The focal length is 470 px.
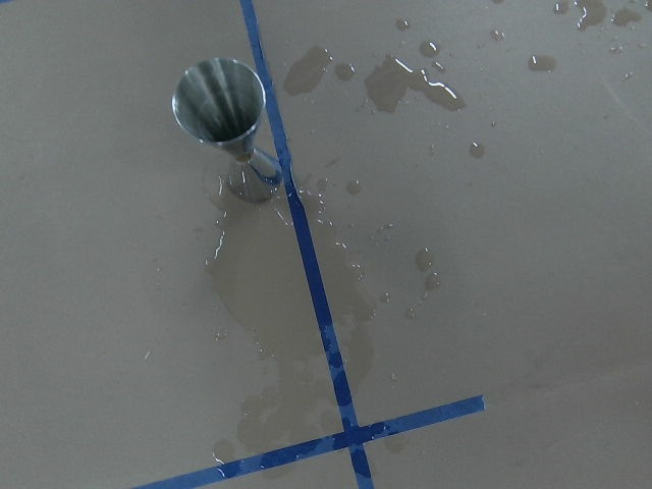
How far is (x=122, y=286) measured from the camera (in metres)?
0.345

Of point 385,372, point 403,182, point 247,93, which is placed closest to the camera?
point 247,93

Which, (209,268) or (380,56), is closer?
(209,268)

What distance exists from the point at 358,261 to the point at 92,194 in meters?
0.206

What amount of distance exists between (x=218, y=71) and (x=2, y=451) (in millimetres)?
297

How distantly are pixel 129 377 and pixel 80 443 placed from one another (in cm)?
5.4

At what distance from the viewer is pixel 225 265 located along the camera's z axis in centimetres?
34.6

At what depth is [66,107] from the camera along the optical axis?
0.370 metres

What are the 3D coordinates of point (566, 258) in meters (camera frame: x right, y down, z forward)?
(0.175, 0.008, 0.344)

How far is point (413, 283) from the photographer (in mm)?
343

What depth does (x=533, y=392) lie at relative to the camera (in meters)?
0.328

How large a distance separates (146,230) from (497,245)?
0.850 ft

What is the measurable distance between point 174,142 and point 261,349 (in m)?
0.171

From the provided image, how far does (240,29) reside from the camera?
37.9 centimetres

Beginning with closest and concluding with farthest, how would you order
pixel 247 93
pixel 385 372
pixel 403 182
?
pixel 247 93, pixel 385 372, pixel 403 182

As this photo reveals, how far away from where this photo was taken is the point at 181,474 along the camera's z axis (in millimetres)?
321

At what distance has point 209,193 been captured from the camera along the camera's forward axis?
0.356 metres

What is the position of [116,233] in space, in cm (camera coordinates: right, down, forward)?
(-15.6, -1.0, 35.1)

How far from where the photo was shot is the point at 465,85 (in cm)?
36.9

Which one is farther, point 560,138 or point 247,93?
point 560,138

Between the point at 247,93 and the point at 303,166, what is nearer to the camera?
the point at 247,93

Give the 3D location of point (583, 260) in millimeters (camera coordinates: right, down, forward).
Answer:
(186, 10, 344)

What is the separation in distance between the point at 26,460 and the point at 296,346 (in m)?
0.201
